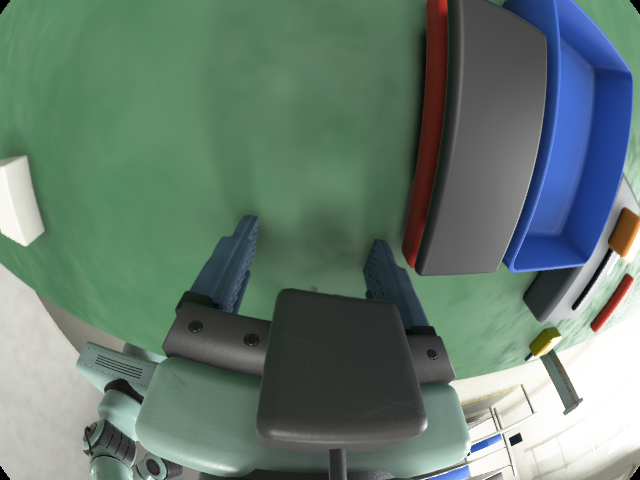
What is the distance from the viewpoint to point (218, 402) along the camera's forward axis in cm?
4.4

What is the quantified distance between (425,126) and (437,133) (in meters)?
0.01

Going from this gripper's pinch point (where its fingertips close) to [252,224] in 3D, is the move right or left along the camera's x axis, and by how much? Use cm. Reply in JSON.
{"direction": "left", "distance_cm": 3.6}

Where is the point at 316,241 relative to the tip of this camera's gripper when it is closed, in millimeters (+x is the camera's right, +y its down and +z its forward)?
(2, -2, -1)

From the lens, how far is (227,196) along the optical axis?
0.14 m

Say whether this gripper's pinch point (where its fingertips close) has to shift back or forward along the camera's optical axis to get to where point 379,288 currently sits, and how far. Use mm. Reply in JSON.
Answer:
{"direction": "back", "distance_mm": 27}

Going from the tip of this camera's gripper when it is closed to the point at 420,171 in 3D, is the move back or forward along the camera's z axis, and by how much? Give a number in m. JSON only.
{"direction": "back", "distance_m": 0.038}

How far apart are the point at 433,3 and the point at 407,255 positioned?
0.495ft

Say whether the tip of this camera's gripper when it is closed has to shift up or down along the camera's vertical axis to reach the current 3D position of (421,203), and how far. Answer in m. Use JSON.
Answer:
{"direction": "up", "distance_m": 0.024}

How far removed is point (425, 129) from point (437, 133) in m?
0.01

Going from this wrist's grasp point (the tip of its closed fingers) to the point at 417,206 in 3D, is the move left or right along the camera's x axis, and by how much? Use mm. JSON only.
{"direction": "right", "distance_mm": 60}

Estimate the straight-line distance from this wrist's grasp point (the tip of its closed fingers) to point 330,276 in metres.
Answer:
0.03

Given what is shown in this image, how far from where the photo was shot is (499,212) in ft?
0.30

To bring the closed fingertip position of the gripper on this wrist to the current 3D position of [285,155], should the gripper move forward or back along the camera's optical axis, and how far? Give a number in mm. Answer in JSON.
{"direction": "back", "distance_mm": 31}

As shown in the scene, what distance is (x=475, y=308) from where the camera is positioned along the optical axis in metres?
0.20

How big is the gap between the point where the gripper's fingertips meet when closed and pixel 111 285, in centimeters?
23.5

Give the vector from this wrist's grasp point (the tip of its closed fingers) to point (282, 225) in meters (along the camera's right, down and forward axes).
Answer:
(-0.020, -0.013, -0.007)

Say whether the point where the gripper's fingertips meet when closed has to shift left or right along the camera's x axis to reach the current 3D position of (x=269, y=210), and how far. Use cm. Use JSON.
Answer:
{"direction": "left", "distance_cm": 2.8}

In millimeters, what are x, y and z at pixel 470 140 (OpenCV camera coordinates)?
(60, -40, 76)

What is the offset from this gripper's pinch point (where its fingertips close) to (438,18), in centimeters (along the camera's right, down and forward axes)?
(6.2, -11.1, -9.0)
